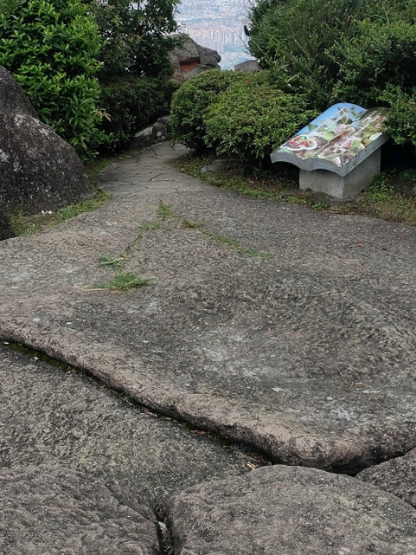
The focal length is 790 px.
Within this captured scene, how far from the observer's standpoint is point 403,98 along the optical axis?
7.70 meters

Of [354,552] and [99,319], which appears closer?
[354,552]

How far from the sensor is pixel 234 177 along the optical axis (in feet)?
29.4

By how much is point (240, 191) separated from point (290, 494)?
6.08 metres

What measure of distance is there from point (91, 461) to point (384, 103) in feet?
20.7

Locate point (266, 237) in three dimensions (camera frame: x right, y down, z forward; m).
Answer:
(0.47, -0.33, 6.47)

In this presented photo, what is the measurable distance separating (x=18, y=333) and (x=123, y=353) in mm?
596

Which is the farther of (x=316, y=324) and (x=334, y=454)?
(x=316, y=324)

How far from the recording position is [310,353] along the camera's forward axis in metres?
4.02

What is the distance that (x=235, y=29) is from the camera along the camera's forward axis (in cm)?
1669

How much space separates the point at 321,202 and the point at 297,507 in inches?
222

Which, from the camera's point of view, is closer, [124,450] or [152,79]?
[124,450]

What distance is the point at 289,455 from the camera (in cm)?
306

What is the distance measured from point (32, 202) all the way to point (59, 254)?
1.90 meters

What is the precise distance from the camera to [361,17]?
31.9 ft

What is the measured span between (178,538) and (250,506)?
9.6 inches

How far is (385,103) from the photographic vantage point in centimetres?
833

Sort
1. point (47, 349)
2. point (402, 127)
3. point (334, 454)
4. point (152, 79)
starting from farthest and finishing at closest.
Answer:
point (152, 79) → point (402, 127) → point (47, 349) → point (334, 454)

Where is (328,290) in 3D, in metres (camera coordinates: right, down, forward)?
(0.69, 0.07, 4.68)

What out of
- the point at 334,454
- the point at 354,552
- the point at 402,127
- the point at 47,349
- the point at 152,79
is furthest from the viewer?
the point at 152,79

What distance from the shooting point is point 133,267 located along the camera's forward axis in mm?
5358

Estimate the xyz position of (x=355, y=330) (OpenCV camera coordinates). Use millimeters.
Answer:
(754, 269, 4190)

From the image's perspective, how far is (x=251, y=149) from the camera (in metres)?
8.62
